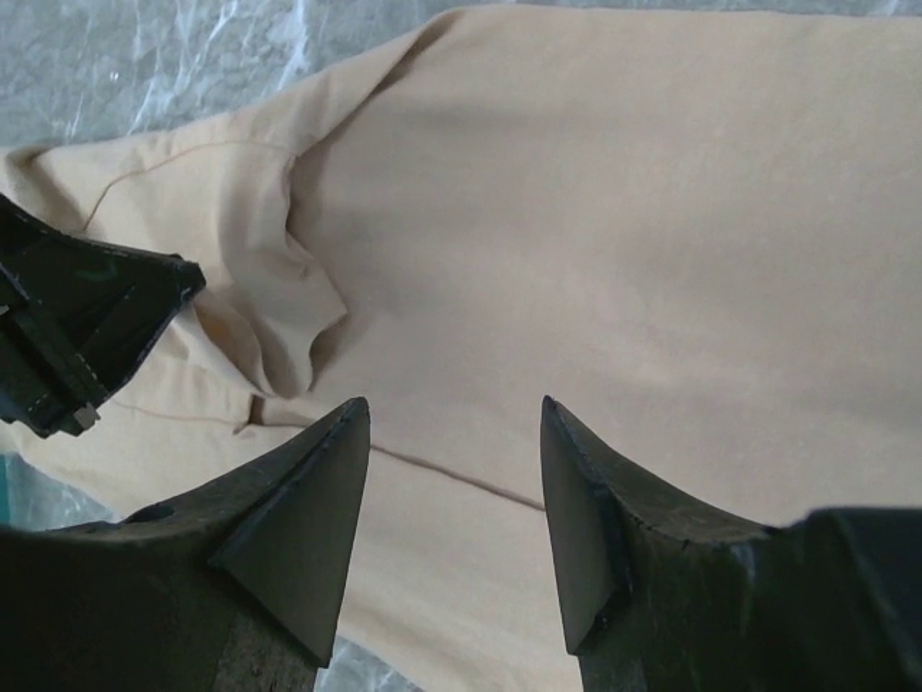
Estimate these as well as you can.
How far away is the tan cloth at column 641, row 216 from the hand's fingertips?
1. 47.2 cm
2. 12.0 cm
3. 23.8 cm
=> 2.
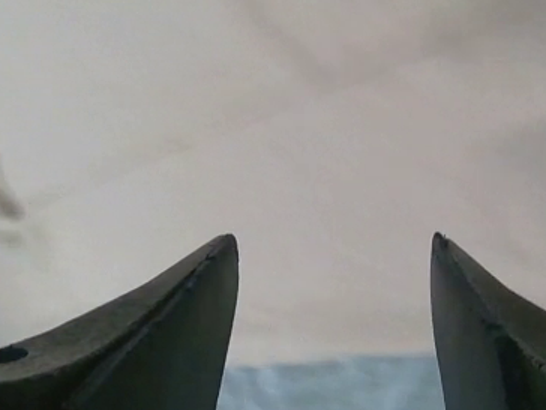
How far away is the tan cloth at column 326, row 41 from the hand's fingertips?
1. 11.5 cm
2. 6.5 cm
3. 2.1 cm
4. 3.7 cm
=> 1.
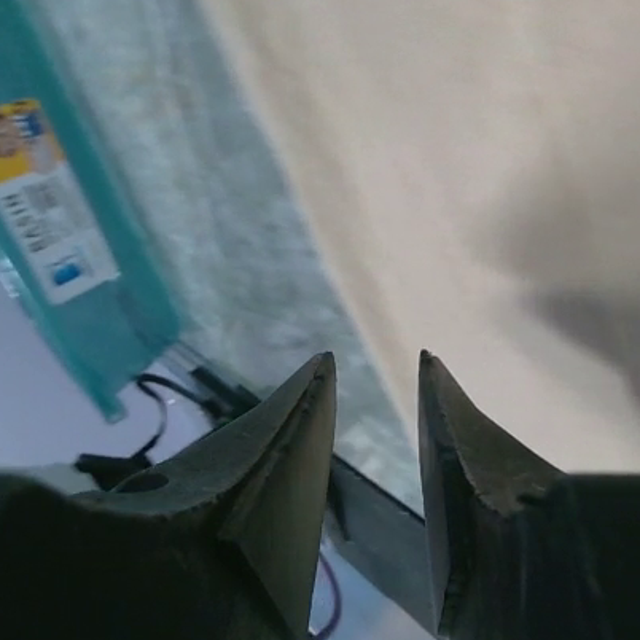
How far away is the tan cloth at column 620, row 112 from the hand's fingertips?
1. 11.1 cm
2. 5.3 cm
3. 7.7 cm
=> 3.
